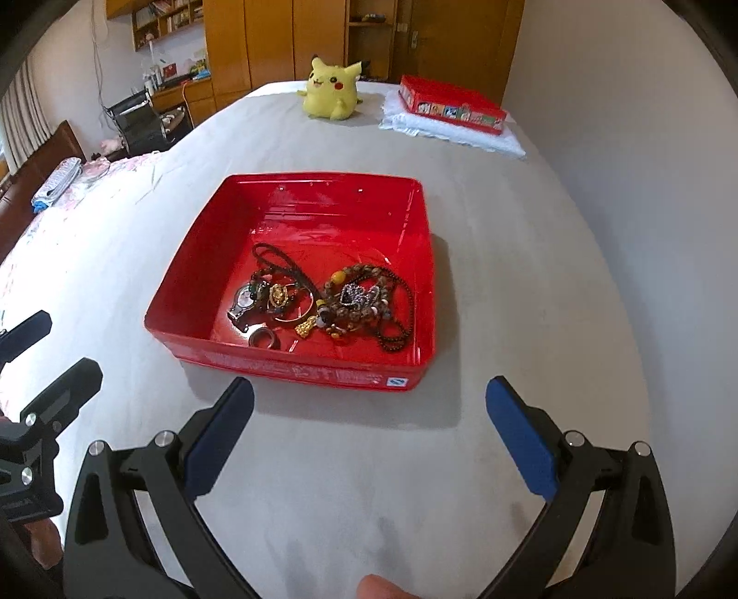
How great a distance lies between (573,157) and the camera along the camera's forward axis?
103.4 cm

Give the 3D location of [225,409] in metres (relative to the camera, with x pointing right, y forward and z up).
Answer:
(-0.050, 0.084, -0.037)

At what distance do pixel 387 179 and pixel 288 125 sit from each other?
413 millimetres

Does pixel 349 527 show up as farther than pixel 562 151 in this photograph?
No

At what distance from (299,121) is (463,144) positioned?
0.383 meters

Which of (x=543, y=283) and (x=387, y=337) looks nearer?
(x=387, y=337)

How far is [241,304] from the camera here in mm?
263

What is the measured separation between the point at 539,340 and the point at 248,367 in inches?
11.67

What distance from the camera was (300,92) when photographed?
0.515m

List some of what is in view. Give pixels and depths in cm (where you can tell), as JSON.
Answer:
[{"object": "open red tin", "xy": [324, 177], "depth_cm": 31.3}, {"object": "gold pendant", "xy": [306, 328], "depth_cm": 26.7}, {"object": "ring", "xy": [263, 339]}, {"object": "wristwatch", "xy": [242, 301], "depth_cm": 26.5}]

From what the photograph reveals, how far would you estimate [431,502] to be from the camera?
0.608 ft

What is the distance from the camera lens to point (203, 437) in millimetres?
67

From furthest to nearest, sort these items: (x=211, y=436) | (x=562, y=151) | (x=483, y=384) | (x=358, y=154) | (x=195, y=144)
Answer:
(x=562, y=151)
(x=195, y=144)
(x=358, y=154)
(x=483, y=384)
(x=211, y=436)

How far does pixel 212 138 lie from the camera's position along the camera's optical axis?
521 mm

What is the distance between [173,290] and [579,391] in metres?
0.439

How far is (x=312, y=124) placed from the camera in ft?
1.786

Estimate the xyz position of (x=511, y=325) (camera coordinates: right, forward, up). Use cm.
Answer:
(15.5, 28.3, -2.5)

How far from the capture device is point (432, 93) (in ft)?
1.788
